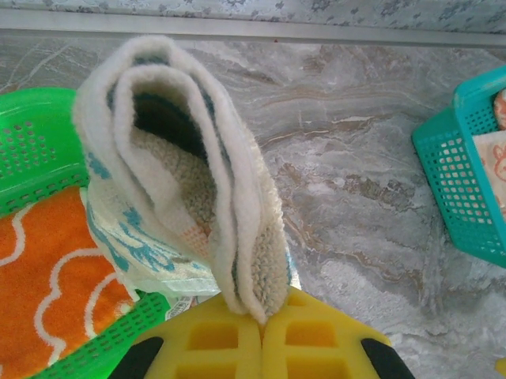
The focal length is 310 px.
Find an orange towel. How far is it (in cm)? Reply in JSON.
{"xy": [62, 295], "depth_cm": 26.4}
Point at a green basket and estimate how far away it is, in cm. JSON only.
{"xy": [41, 154], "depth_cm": 27.0}
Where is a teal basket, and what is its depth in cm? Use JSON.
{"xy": [443, 142], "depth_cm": 39.3}
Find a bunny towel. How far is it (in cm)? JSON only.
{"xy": [182, 189], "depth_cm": 7.1}
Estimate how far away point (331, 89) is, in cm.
42.2
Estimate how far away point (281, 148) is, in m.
0.387
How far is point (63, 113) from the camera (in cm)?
23.3
